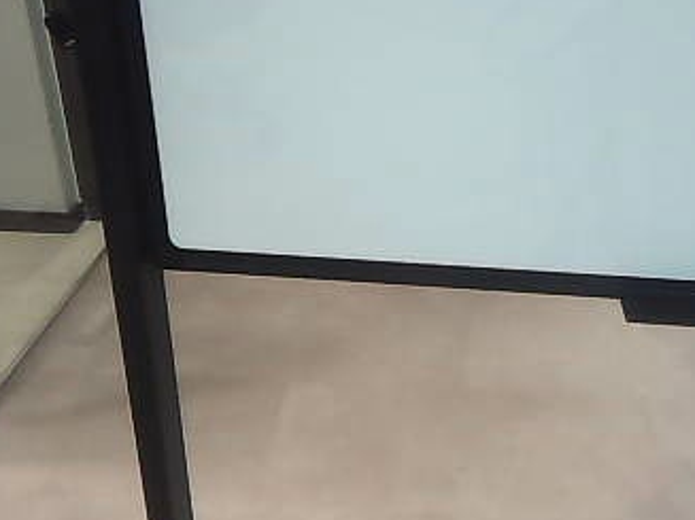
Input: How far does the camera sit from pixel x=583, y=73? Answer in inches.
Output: Close to 21.4 inches.
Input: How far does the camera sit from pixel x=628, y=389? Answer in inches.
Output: Close to 64.7 inches.
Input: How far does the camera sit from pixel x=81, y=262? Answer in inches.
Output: Close to 84.5 inches.
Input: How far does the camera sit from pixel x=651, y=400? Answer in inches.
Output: Close to 63.3 inches.
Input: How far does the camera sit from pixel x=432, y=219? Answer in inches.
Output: Close to 23.7 inches.
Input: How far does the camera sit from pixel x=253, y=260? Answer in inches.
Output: Close to 25.2 inches.
